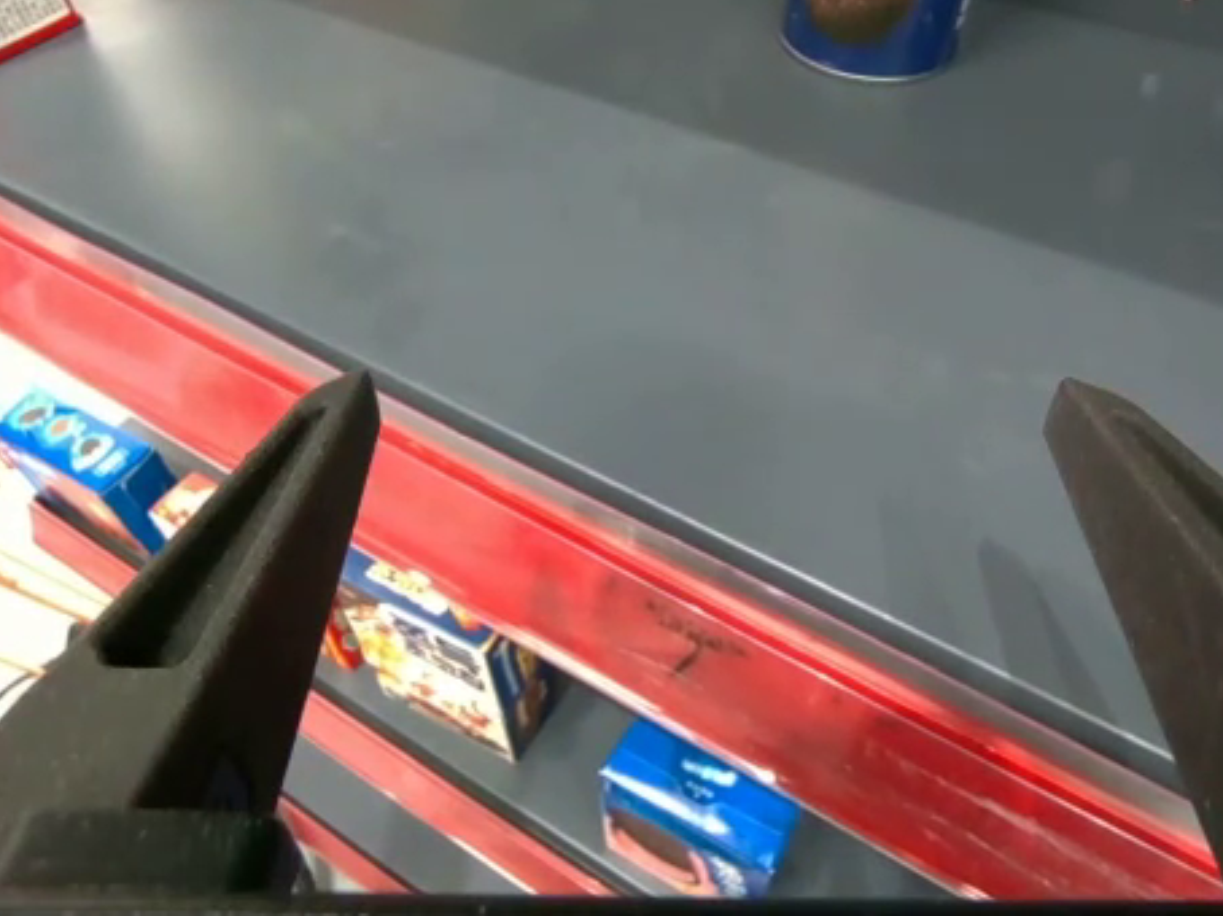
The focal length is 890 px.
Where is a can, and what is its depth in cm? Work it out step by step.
Position in the image: (884, 9)
Opposite edges: (785, 13), (965, 13)
Apparent size = 965 - 785 = 180 px
Actual size ~ 5.6 cm
Distance = focal length * actual size / apparent size = 890 * 5.6 / 180 = 27.7 cm
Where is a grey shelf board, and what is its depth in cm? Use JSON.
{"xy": [688, 297], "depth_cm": 21.1}
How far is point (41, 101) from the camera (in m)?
0.257
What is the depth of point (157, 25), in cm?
28.6
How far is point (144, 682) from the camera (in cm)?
7.2
